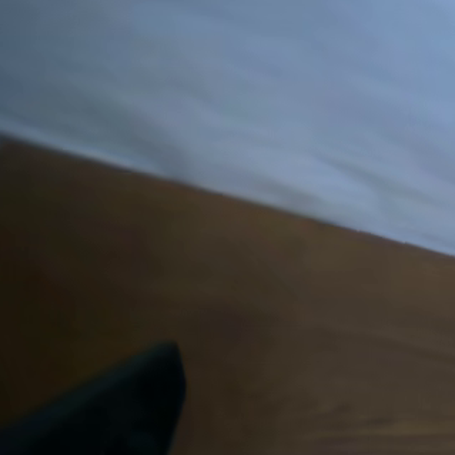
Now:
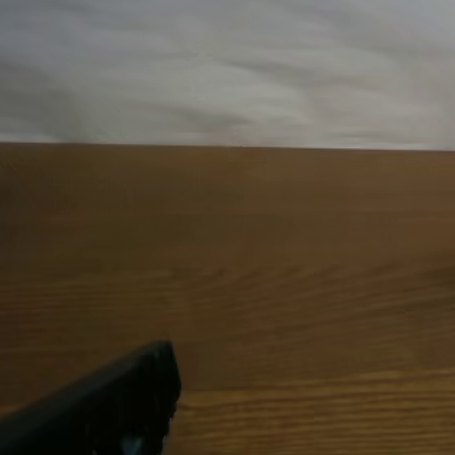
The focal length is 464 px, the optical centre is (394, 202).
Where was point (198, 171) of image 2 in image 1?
[269, 247]
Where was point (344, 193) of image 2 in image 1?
[381, 308]
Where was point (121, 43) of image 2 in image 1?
[230, 124]
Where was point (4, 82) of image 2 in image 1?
[134, 128]
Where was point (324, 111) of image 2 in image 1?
[390, 211]
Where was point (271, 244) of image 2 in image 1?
[305, 364]
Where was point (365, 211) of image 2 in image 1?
[392, 340]
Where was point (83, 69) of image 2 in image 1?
[196, 134]
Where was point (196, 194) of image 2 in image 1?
[260, 280]
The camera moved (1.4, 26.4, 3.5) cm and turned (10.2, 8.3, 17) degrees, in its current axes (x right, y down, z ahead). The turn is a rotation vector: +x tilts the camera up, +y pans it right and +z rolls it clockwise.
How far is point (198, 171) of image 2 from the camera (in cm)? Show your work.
In image 1: (269, 247)
Lens distortion: small
Corrected for the turn = (269, 247) rotated by (-10.2, -8.3, -17) degrees = (221, 385)
Parallax in y = 385 - 171 = 214 px
Pixels from centre = 385 - 202 = 183 px
Depth = (focal length × move down - pixels from centre × move ahead) / parallax = (464 × 26.4 - 183 × 3.5) / 214 = (12249.6 - 640.5) / 214 = 11609.1 / 214 = 54.2 cm
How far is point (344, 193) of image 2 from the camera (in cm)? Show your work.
In image 1: (381, 308)
Lens distortion: small
Corrected for the turn = (381, 308) rotated by (-10.2, -8.3, -17) degrees = (358, 409)
Parallax in y = 409 - 193 = 216 px
Pixels from centre = 409 - 202 = 207 px
Depth = (focal length × move down - pixels from centre × move ahead) / parallax = (464 × 26.4 - 207 × 3.5) / 216 = (12249.6 - 724.5) / 216 = 11525.1 / 216 = 53.4 cm
